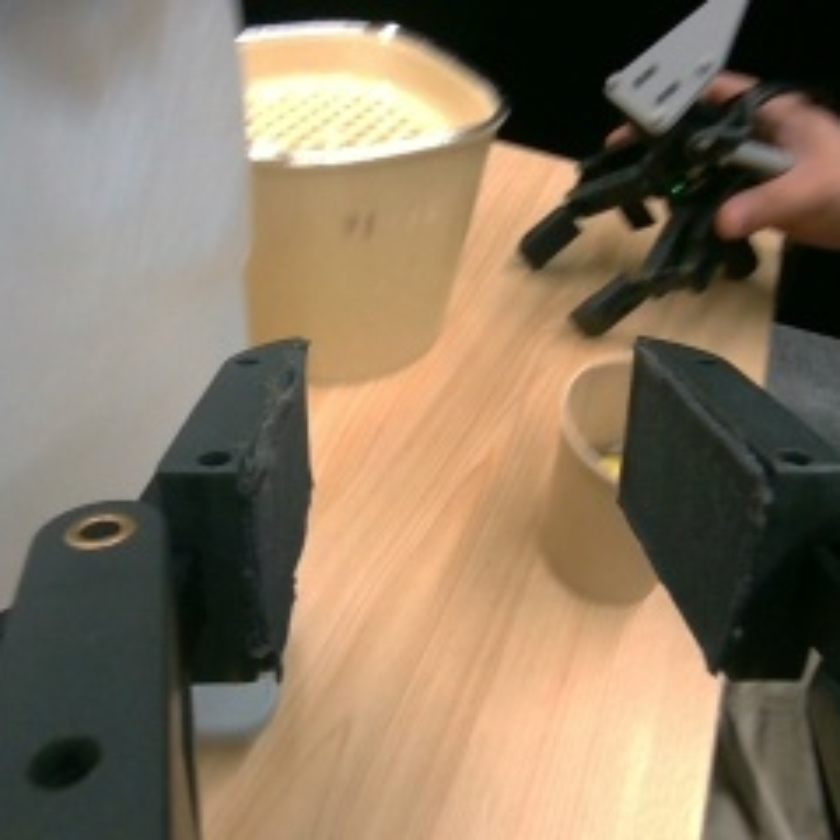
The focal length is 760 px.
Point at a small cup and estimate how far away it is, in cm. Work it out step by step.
Pixel: (589, 544)
Opposite edges: (577, 376), (602, 599)
Apparent size = sqrt((602 - 577)^2 + (599 - 376)^2) = 224 px
Physical size ≈ 9.2 cm
Distance from the camera = focal length * physical size / apparent size = 760 * 9.2 / 224 = 31.2 cm
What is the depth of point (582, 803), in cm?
25.6
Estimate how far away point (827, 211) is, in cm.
40.3
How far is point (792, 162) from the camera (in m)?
0.398
